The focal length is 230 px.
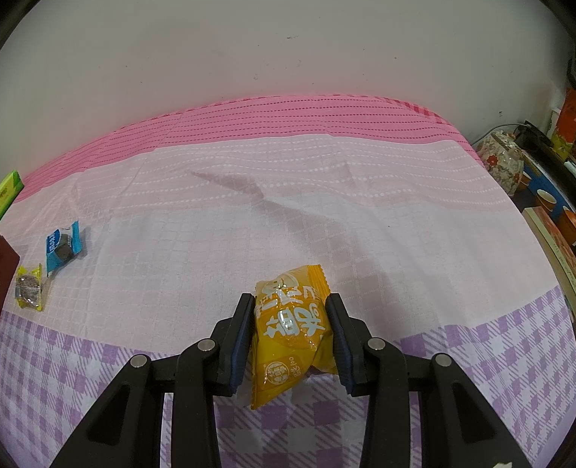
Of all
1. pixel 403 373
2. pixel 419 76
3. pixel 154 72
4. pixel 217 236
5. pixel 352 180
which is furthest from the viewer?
pixel 419 76

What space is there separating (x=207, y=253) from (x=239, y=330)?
82mm

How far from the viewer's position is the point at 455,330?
109 mm

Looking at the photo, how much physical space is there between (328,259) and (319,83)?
370 mm

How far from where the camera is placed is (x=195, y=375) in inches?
2.33

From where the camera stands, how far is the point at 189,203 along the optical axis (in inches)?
7.47

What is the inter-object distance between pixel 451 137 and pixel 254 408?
434 mm

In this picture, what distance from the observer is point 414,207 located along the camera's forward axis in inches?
7.35

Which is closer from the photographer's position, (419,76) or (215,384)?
(215,384)

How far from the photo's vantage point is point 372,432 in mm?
39

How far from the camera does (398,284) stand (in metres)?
0.137

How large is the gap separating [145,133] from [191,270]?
1.015 feet

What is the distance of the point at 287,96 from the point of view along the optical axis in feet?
1.189

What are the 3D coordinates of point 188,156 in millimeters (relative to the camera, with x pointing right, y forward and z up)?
(-116, 243, 91)

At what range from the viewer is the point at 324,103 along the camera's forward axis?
0.338 m

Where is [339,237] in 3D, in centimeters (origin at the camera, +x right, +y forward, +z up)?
(3.7, 16.4, -0.2)

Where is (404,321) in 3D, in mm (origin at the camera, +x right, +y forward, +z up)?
(70, 120, -52)

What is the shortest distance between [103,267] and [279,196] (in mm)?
162

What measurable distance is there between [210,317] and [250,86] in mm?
394

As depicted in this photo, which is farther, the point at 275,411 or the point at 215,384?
the point at 275,411

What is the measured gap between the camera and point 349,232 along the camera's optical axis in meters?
0.166

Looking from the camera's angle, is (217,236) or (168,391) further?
(217,236)

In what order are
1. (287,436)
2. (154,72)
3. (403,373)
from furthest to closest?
1. (154,72)
2. (287,436)
3. (403,373)
